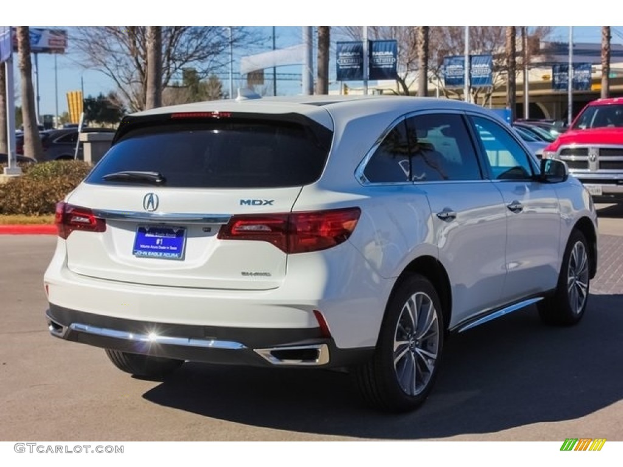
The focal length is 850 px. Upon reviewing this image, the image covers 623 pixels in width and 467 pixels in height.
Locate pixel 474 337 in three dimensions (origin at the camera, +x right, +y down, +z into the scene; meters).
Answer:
(1.32, 0.85, 6.88)

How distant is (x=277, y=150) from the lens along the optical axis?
181 inches

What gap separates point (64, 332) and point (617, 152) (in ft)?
40.8

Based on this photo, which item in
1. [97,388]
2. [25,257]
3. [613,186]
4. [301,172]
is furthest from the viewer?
[613,186]

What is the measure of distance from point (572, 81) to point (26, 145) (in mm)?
35874

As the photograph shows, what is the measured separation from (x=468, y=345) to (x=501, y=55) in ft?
147

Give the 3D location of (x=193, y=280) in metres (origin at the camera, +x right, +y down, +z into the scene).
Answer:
(-0.62, 0.24, 4.45)

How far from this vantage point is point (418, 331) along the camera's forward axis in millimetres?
5090

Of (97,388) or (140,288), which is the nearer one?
(140,288)

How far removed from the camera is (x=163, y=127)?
502 centimetres

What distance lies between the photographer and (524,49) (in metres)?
47.8

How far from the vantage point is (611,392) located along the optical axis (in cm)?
539

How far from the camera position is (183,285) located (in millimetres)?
4461

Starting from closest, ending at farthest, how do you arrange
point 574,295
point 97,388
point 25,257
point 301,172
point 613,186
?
point 301,172, point 97,388, point 574,295, point 25,257, point 613,186

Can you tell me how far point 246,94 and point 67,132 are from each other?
87.6 feet

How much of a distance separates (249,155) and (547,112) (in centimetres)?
6649

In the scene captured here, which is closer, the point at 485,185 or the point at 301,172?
the point at 301,172

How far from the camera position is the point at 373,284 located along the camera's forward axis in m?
4.52

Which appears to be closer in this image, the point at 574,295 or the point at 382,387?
the point at 382,387

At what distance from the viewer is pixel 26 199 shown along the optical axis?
1511 centimetres

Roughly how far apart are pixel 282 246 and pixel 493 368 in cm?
235

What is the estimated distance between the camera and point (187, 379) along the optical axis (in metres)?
5.78

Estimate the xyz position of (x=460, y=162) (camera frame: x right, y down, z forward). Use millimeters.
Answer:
(1025, -486, 5828)
